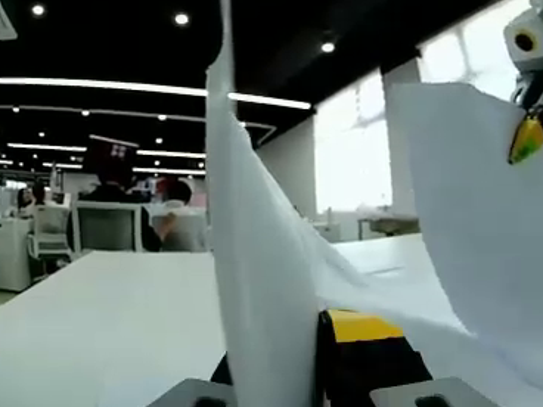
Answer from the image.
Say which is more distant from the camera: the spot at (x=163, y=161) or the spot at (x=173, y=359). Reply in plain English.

The spot at (x=163, y=161) is farther.

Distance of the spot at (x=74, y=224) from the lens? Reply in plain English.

It's about 5.2 feet away.

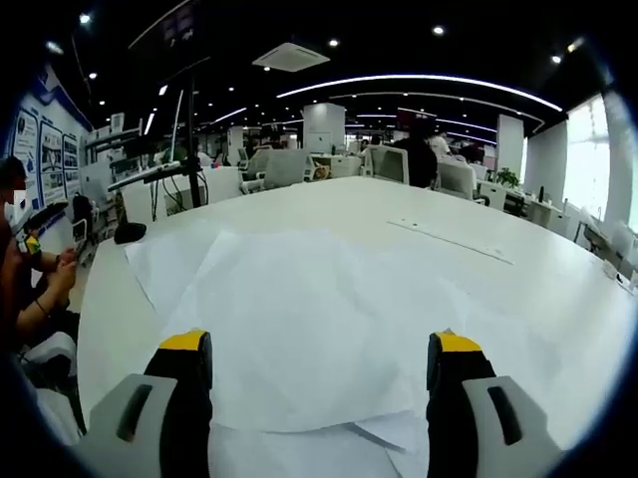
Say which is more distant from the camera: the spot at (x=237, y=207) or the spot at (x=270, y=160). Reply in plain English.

The spot at (x=270, y=160) is farther.

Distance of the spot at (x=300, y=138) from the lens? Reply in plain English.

It's about 15.3 feet away.

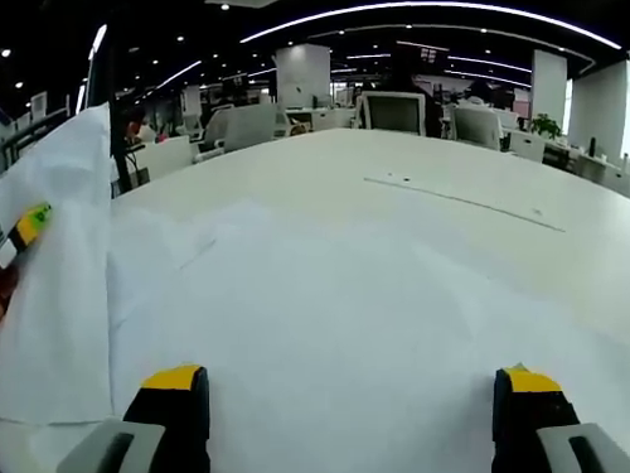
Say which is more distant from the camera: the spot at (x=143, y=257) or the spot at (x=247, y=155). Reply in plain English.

The spot at (x=247, y=155) is farther.

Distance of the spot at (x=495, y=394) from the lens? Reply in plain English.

It's about 0.3 feet away.

